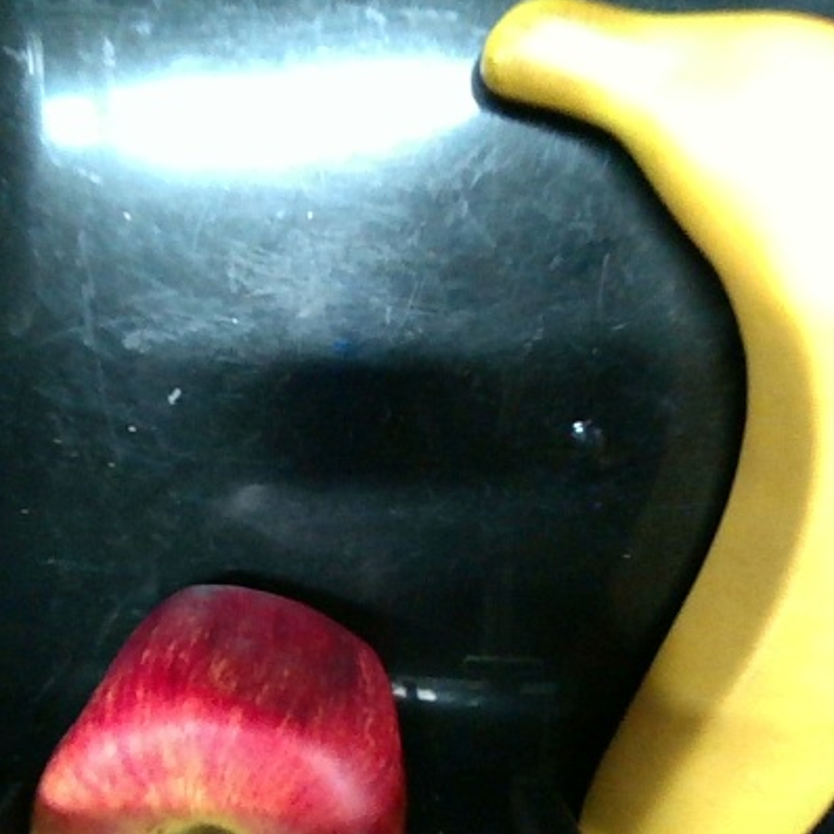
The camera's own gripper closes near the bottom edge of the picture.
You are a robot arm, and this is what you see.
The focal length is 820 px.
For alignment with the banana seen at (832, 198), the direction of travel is right.
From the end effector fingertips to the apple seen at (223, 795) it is 4.0 centimetres.
